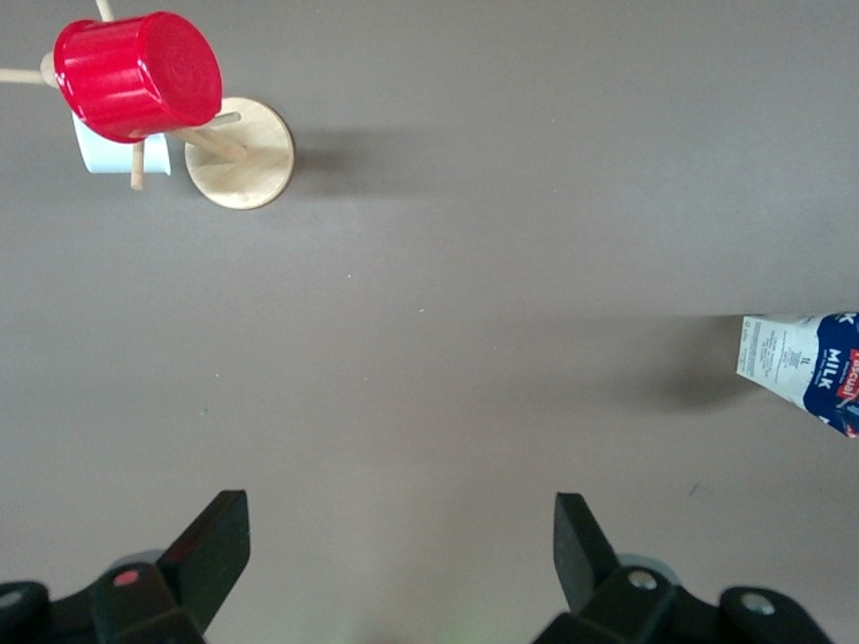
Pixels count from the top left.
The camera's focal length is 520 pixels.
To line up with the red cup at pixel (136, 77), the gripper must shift left.
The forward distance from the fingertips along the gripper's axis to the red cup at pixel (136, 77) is 0.158 meters.
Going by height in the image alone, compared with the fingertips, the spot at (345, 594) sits lower.
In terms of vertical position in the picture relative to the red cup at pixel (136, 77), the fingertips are further down.
